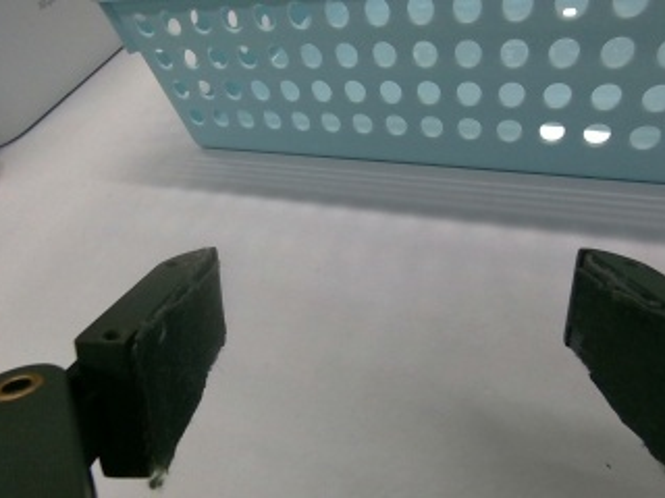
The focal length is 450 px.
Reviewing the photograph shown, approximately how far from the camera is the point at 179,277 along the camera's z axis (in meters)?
0.085

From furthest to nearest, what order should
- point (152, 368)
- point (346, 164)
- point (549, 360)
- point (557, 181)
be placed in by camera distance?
point (346, 164)
point (557, 181)
point (549, 360)
point (152, 368)

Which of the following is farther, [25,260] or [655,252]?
[25,260]

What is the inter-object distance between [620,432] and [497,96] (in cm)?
11.2

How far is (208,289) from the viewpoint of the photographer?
9.0 cm

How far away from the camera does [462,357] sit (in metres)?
0.136

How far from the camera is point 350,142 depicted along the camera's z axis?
0.201 m

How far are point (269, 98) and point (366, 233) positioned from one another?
7.5cm

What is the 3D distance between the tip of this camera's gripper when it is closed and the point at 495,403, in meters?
0.050

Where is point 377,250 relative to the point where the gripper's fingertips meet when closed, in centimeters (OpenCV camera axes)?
(0.2, -0.6, 6.1)

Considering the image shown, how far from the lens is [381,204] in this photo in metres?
0.189

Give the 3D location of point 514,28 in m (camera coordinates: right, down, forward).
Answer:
(0.057, -0.069, 0.136)

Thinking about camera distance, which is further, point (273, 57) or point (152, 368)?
point (273, 57)

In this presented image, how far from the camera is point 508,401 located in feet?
0.408

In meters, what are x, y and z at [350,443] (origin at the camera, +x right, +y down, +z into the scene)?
(0.005, 0.055, 0.128)

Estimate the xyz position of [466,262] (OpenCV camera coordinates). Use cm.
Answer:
(4.8, 0.5, 15.9)

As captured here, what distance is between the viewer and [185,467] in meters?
0.135

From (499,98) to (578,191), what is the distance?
4.9 centimetres

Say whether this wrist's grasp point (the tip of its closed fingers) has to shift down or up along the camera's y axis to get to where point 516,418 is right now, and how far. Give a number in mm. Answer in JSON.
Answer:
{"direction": "down", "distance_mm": 40}

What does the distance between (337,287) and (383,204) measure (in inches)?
1.76

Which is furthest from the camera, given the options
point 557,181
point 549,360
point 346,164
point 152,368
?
point 346,164

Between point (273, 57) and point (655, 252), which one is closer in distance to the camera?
point (655, 252)

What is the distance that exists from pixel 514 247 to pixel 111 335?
0.134 meters

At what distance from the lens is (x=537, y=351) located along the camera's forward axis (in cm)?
13.2

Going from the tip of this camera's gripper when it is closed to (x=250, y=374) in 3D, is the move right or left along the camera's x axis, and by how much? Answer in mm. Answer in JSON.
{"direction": "left", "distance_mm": 42}

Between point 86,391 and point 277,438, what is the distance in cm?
7.8

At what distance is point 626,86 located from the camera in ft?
0.448
